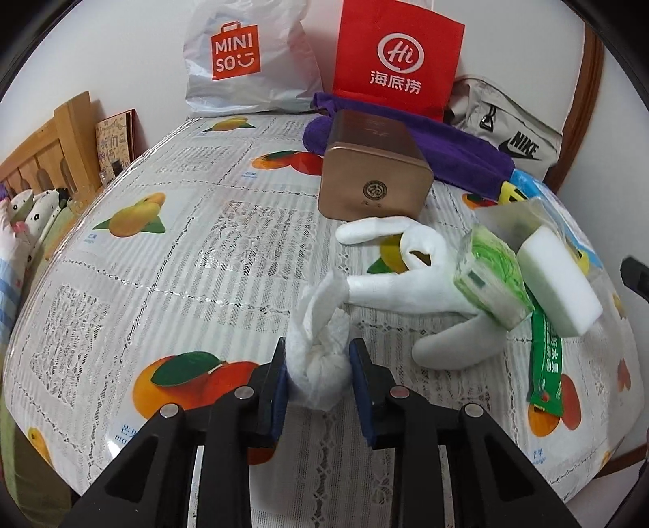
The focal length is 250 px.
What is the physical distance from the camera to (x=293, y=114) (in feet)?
1.219

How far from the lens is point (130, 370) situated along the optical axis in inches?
4.09

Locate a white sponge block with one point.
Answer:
(560,280)

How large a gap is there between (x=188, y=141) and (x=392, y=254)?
0.322 m

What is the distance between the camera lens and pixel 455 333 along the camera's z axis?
0.120 m

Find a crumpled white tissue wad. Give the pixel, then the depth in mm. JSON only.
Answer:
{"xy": [321, 366], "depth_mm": 95}

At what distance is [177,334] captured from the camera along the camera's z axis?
0.402 ft

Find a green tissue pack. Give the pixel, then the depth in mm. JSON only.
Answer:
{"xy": [493, 280], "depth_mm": 111}

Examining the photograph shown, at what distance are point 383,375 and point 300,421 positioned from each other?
0.050 metres

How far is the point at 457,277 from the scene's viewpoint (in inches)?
4.98

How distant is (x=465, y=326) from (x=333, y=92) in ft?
1.525

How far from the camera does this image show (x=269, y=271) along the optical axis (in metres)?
0.155

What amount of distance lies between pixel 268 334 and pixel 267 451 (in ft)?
0.204

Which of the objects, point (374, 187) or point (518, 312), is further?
point (374, 187)

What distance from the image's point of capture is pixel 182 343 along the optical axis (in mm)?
120

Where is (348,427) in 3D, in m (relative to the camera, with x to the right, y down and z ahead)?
(0.014, 0.070, 0.106)

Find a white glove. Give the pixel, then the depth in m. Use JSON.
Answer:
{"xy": [406, 280], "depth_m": 0.129}

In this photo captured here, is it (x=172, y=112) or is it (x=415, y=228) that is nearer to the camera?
(x=415, y=228)

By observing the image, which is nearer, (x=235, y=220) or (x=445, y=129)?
(x=235, y=220)

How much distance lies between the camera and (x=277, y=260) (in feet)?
0.528

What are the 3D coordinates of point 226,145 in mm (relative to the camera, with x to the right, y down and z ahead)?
(-121, -175, 270)
